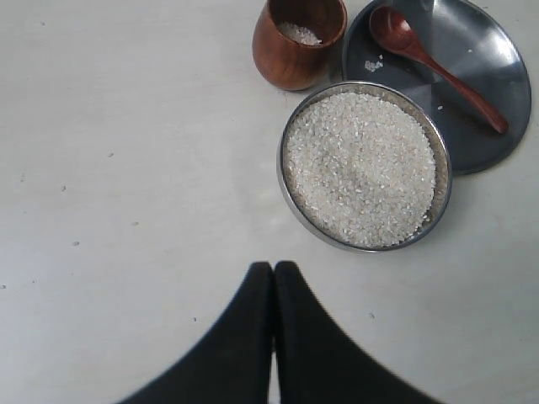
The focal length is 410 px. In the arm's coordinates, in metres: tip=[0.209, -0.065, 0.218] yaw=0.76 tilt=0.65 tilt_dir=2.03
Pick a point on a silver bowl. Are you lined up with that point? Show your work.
Silver bowl: at (293, 205)
Spot straight below the gripper: (208, 291)
Offset right in the picture ~ 0.053 m
Offset up in the picture ~ 0.060 m
Picture right, in the arm's axes = (cos(yaw), sin(yaw)) = (cos(0.76), sin(0.76)) = (0.725, 0.689)
Picture up, in the arm's axes = (-sin(yaw), cos(yaw)) = (-0.689, 0.725)
Move = offset right * picture right + offset up * picture up = 0.053 * (0.725, 0.689) + 0.060 * (-0.689, 0.725) = (-0.003, 0.080) m
New position = tip + move = (0.209, -0.065) + (-0.003, 0.080) = (0.206, 0.015) m
Distance to move = sqrt((-0.003)**2 + 0.080**2) = 0.080 m
Lined up (within 0.02 m)? 0.080 >= 0.02, so no
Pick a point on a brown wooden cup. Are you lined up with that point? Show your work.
Brown wooden cup: at (295, 50)
Spot straight below the gripper: (208, 291)
Offset right in the picture ~ 0.055 m
Offset up in the picture ~ 0.184 m
Picture right, in the arm's axes = (cos(yaw), sin(yaw)) = (cos(0.76), sin(0.76)) = (0.725, 0.689)
Picture up, in the arm's axes = (-sin(yaw), cos(yaw)) = (-0.689, 0.725)
Move = offset right * picture right + offset up * picture up = 0.055 * (0.725, 0.689) + 0.184 * (-0.689, 0.725) = (-0.087, 0.171) m
New position = tip + move = (0.209, -0.065) + (-0.087, 0.171) = (0.122, 0.106) m
Distance to move = sqrt((-0.087)**2 + 0.171**2) = 0.192 m
Lined up (within 0.02 m)? 0.192 >= 0.02, so no
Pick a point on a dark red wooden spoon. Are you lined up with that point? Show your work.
Dark red wooden spoon: at (438, 71)
Spot straight below the gripper: (208, 291)
Offset right in the picture ~ 0.218 m
Offset up in the picture ~ 0.215 m
Picture right, in the arm's axes = (cos(yaw), sin(yaw)) = (cos(0.76), sin(0.76)) = (0.725, 0.689)
Picture up, in the arm's axes = (-sin(yaw), cos(yaw)) = (-0.689, 0.725)
Move = offset right * picture right + offset up * picture up = 0.218 * (0.725, 0.689) + 0.215 * (-0.689, 0.725) = (0.010, 0.306) m
New position = tip + move = (0.209, -0.065) + (0.010, 0.306) = (0.219, 0.241) m
Distance to move = sqrt(0.010**2 + 0.306**2) = 0.306 m
Lined up (within 0.02 m)? 0.306 >= 0.02, so no
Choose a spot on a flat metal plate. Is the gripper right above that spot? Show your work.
Flat metal plate: at (497, 68)
Spot straight below the gripper: (208, 291)
Offset right in the picture ~ 0.291 m
Offset up in the picture ~ 0.229 m
Picture right, in the arm's axes = (cos(yaw), sin(yaw)) = (cos(0.76), sin(0.76)) = (0.725, 0.689)
Picture up, in the arm's axes = (-sin(yaw), cos(yaw)) = (-0.689, 0.725)
Move = offset right * picture right + offset up * picture up = 0.291 * (0.725, 0.689) + 0.229 * (-0.689, 0.725) = (0.053, 0.367) m
New position = tip + move = (0.209, -0.065) + (0.053, 0.367) = (0.262, 0.302) m
Distance to move = sqrt(0.053**2 + 0.367**2) = 0.371 m
Lined up (within 0.02 m)? 0.371 >= 0.02, so no
